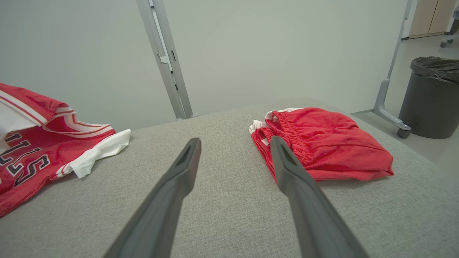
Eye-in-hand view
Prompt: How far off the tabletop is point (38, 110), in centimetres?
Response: approximately 10.0 cm

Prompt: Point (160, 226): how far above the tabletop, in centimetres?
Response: approximately 13.9 cm

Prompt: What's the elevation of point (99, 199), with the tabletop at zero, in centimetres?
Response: approximately 0.0 cm

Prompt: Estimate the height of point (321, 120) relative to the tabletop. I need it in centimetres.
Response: approximately 2.4 cm

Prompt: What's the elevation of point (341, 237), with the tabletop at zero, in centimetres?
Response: approximately 13.3 cm

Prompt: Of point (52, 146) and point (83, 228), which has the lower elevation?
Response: point (83, 228)

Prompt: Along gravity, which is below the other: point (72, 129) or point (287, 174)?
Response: point (72, 129)

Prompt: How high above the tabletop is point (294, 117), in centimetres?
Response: approximately 3.5 cm

